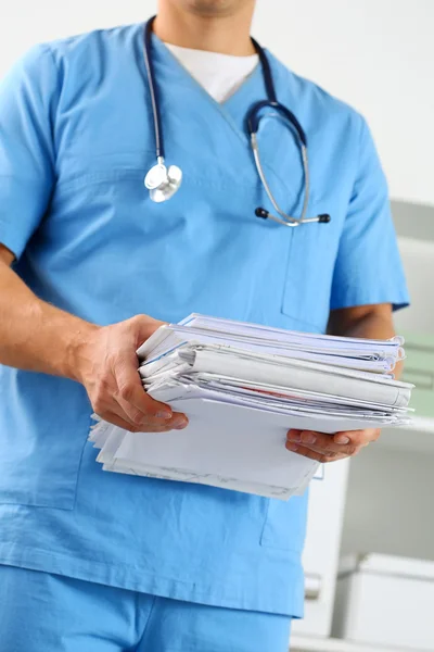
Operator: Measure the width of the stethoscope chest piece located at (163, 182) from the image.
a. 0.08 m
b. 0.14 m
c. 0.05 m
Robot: c
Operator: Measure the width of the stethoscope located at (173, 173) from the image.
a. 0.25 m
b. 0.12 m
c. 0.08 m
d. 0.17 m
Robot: a
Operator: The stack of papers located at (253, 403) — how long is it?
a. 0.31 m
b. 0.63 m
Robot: a
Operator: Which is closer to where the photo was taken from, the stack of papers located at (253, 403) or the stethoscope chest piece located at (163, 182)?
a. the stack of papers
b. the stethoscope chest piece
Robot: a
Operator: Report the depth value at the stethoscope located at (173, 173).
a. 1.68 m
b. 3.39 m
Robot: a
